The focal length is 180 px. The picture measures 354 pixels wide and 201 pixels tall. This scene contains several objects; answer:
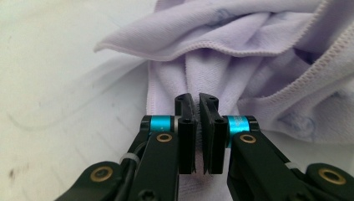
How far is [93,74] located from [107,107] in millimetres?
46

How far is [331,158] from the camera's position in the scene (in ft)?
0.495

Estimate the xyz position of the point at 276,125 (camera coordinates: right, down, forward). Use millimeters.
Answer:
(74, 18, 134)

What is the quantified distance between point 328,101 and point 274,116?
0.030 meters

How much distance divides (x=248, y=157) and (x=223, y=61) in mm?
85

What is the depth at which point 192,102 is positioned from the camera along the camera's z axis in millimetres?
99

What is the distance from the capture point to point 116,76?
186mm

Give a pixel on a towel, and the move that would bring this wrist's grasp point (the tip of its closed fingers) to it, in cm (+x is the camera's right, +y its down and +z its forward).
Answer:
(233, 63), offset (3.2, -3.5, 2.1)

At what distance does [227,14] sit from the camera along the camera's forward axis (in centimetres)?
13.2

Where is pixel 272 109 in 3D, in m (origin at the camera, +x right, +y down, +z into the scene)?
(0.062, 0.006, 0.117)

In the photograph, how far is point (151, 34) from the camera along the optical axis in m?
0.132

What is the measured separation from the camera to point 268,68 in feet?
0.413

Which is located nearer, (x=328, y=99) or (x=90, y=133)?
(x=328, y=99)

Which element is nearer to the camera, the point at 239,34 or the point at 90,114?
the point at 239,34

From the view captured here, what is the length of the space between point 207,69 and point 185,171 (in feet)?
0.240

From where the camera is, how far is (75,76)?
7.18 inches

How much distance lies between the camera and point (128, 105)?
0.168m

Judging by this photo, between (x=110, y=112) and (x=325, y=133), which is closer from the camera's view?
(x=325, y=133)
